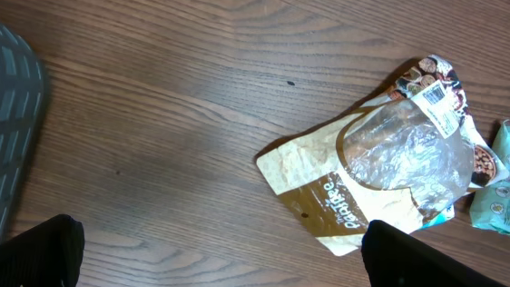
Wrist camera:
Tell me the width of the packet at [381, 167] in the real world. I need it in m. -> 0.130 m
Checking: how far is the packet at [381, 167] from the small barcode at [434, 95]? I need it in m. -> 0.088 m
Please tell me how long the packet at [381, 167] is. I need it in m. -> 0.203 m
What distance is the packet at [381, 167] from the camera at? I need it in m. -> 0.280 m
